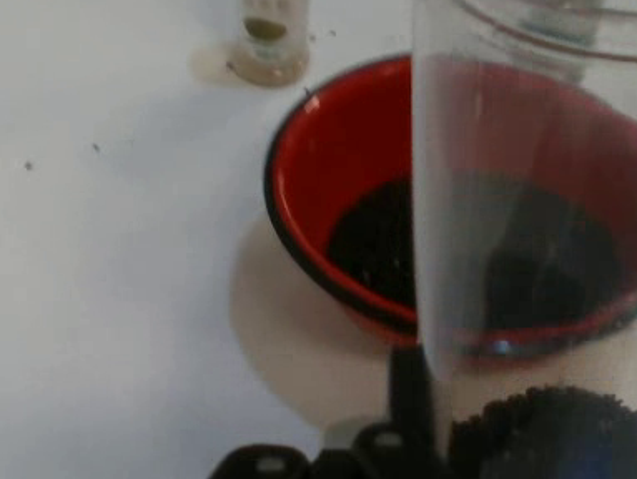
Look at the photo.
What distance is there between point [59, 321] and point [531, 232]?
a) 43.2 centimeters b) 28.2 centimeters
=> b
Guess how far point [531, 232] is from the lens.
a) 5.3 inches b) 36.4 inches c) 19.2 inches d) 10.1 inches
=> a
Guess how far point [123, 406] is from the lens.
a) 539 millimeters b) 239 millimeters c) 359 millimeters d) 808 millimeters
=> c
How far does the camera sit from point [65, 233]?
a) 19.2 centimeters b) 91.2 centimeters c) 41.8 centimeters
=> c
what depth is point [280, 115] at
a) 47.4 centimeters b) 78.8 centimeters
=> a
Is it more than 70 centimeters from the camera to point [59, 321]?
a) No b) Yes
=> a
